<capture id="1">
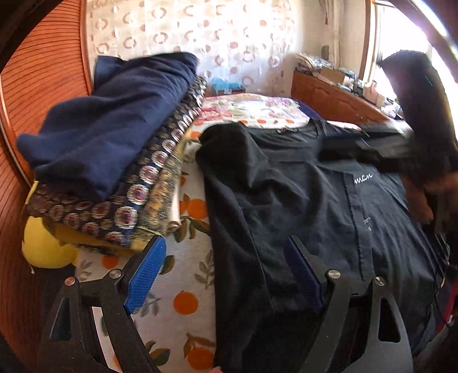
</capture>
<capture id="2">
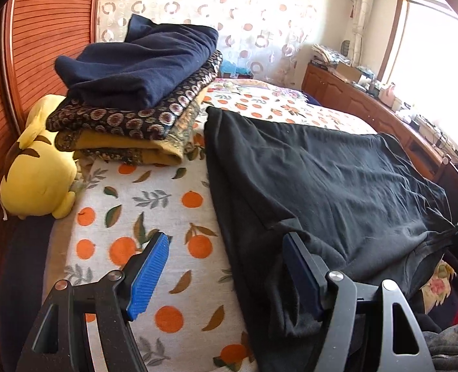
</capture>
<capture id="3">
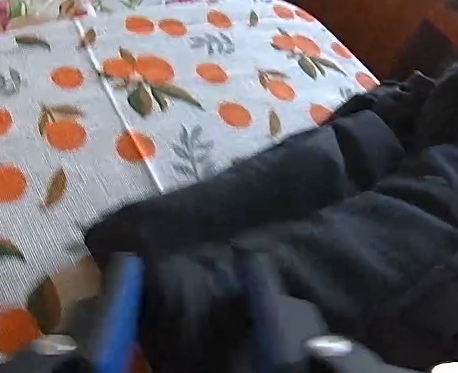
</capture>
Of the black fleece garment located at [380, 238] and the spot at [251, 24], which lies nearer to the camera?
The black fleece garment located at [380, 238].
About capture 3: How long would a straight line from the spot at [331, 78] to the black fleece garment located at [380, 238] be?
190 mm.
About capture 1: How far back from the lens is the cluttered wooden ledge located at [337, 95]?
1231 mm.
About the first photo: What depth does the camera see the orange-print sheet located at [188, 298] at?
120 mm.
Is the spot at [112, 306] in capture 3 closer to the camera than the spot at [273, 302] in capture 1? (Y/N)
Y.
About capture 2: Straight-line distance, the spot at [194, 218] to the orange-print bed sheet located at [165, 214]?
26 mm.
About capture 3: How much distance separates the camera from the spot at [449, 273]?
137 mm.
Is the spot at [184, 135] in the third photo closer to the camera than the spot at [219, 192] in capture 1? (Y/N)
N.
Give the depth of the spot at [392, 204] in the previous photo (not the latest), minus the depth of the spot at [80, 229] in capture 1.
133 mm.
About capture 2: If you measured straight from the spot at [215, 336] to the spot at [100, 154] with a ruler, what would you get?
210 mm.
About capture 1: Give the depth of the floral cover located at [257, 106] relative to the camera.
1116 mm.
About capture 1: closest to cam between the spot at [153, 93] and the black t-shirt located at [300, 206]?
The spot at [153, 93].
